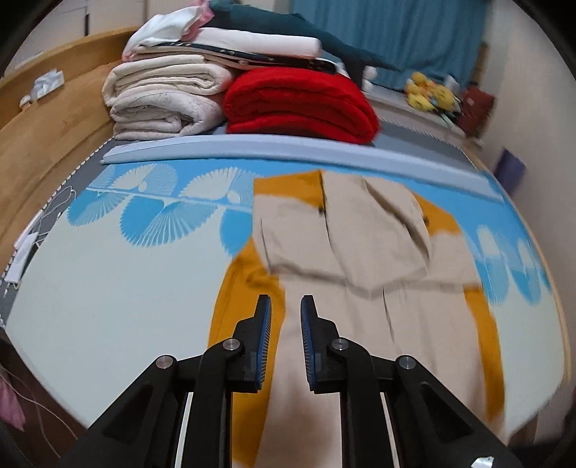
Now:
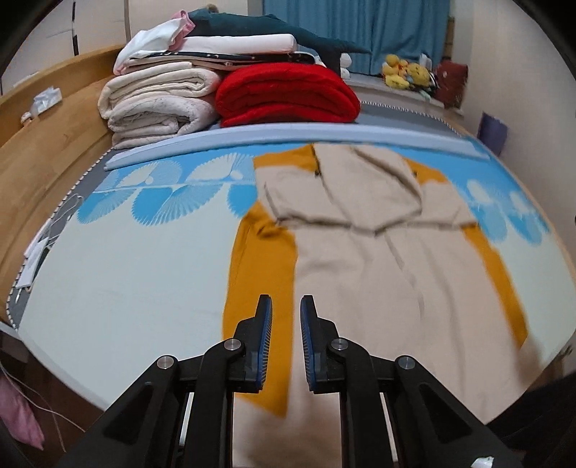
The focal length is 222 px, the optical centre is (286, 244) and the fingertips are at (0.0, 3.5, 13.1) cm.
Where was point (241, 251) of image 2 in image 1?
[227, 299]
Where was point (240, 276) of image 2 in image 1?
[223, 329]
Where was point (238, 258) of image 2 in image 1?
[223, 307]
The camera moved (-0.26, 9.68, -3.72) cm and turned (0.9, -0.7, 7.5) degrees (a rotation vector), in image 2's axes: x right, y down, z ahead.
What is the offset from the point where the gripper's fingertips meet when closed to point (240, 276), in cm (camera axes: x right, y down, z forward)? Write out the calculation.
Match in image 1: (223, 329)
Lens distortion: too large to triangulate
Depth ≈ 35.0 cm
Right of the camera ≈ -7.5 cm
Down from the camera ≈ 5.0 cm
Offset = (right, down, depth) - fingertips = (-7.5, 5.0, 35.0) - (0.0, 3.5, 13.1) = (-7.5, 1.5, 21.9) cm
Is that point where the fingertips would close? no
